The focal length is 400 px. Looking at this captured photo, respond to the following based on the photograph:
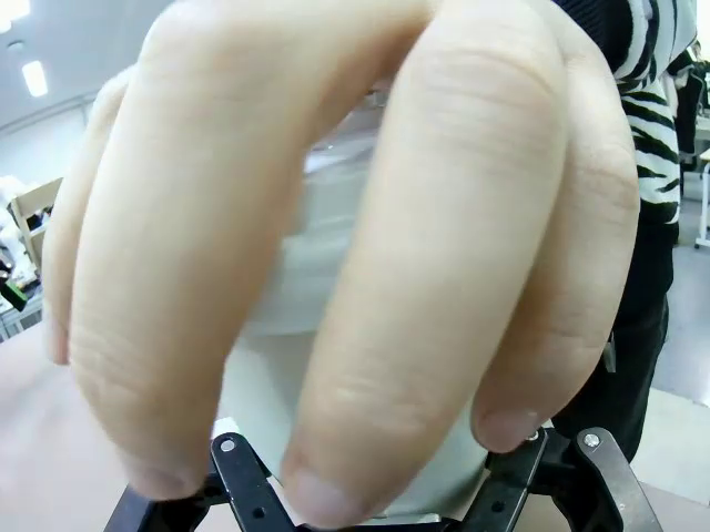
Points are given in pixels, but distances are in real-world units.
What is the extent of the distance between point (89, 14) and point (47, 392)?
12.121 feet

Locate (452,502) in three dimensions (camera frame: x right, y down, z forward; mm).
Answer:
(26, 62, 96)

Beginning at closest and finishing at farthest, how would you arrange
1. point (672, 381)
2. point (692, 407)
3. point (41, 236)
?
1. point (41, 236)
2. point (692, 407)
3. point (672, 381)

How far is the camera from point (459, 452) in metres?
0.088

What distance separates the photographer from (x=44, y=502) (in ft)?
0.670

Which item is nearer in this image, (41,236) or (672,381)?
(41,236)

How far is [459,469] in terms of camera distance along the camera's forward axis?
0.299 ft

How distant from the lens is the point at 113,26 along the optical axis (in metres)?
2.822

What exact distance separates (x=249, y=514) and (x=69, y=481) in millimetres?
273

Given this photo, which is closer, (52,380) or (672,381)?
(52,380)

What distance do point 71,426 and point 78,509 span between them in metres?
0.127

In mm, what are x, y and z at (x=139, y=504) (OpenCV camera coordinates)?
(-51, 54, 74)

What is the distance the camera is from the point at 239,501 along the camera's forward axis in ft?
0.263

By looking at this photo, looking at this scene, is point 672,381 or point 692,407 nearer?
point 692,407

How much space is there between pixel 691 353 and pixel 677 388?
0.255 metres

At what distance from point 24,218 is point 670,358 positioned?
6.175 feet

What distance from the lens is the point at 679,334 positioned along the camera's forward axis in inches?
52.18

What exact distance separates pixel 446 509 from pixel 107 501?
0.243 m

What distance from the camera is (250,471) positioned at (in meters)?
0.090

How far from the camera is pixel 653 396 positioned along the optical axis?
108.5cm

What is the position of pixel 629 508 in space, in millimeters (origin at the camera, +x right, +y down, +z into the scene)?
(59, 50, 62)

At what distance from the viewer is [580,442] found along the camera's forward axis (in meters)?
0.086

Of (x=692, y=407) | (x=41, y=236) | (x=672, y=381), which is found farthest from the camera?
(x=672, y=381)
